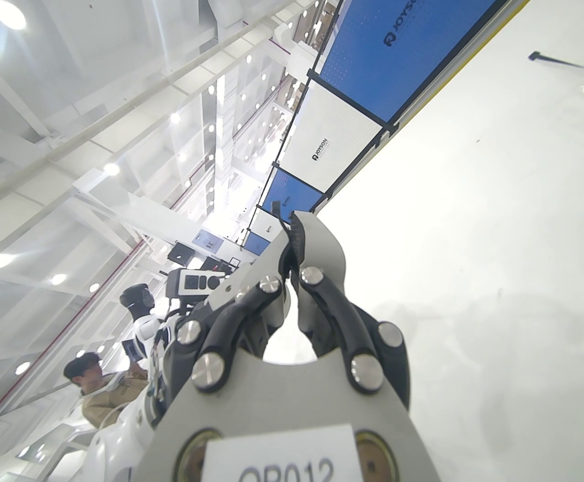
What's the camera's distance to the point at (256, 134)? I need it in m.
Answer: 8.143m
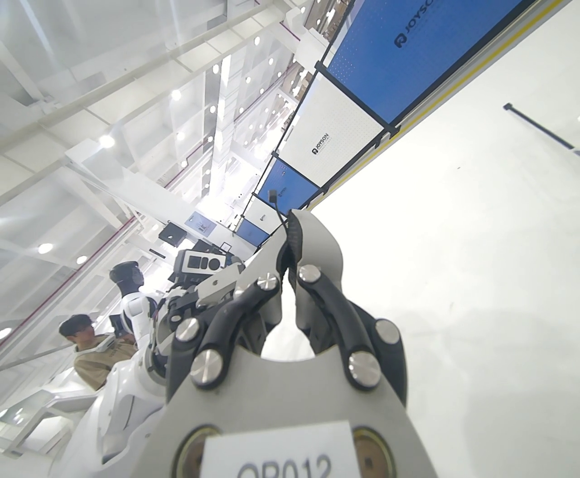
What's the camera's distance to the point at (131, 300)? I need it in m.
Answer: 1.347m
